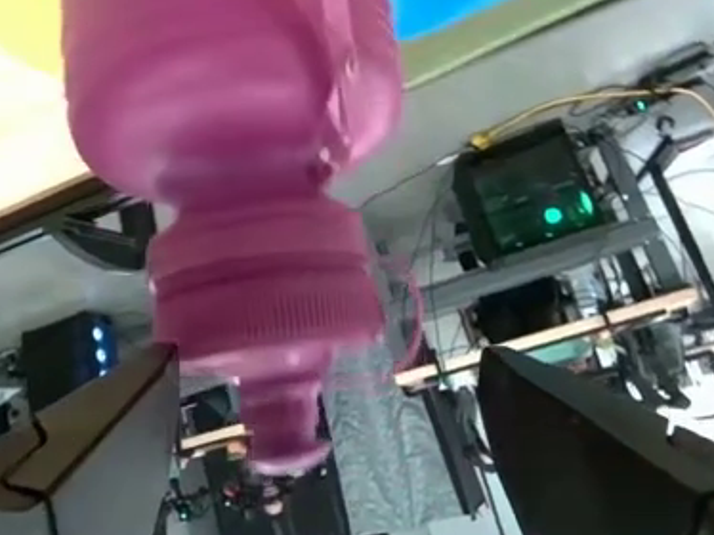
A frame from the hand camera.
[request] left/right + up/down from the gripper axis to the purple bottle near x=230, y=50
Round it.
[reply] Move 2 cm to the left and 5 cm up.
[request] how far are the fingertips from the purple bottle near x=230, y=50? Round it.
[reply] I'd put it at 6 cm.
